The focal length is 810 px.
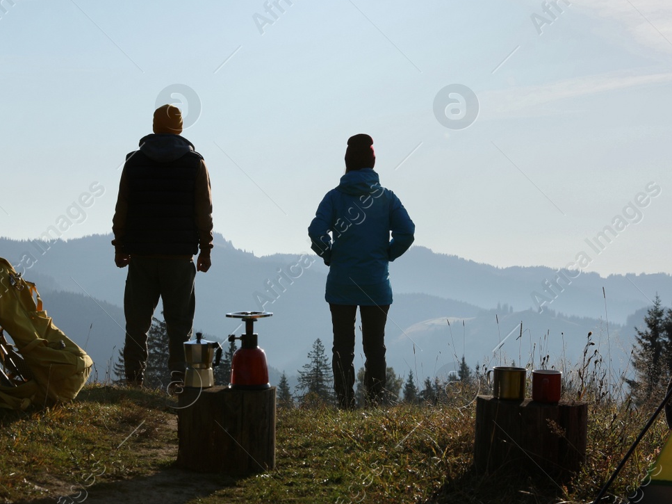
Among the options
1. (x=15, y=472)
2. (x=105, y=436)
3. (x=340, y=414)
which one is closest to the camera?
(x=15, y=472)

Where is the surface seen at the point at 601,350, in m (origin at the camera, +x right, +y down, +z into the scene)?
(2.77, 1.02, 8.49)

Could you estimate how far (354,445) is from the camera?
6496 millimetres

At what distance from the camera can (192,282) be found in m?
8.20

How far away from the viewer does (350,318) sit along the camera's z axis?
901 centimetres

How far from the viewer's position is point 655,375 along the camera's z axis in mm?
9410

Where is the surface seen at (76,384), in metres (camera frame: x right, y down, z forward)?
(-2.15, 1.10, 6.65)

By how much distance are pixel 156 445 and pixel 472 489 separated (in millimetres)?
2559

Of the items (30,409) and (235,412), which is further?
(30,409)

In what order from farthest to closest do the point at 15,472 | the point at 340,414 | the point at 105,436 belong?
1. the point at 340,414
2. the point at 105,436
3. the point at 15,472

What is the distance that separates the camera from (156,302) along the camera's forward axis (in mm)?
8330

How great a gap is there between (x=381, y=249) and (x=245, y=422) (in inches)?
151

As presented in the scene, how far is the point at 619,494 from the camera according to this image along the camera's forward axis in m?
5.04

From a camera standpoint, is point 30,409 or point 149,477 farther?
point 30,409

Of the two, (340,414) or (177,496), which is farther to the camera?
(340,414)

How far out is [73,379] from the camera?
6619 millimetres

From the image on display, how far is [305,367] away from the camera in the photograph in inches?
1418

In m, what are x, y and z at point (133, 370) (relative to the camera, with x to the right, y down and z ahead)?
(-2.13, 1.25, 8.47)

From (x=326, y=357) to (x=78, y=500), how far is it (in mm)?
17234

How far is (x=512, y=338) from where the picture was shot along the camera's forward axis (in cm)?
799

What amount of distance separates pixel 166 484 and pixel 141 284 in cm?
326

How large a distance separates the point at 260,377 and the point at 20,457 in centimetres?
167

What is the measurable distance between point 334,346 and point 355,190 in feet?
5.79
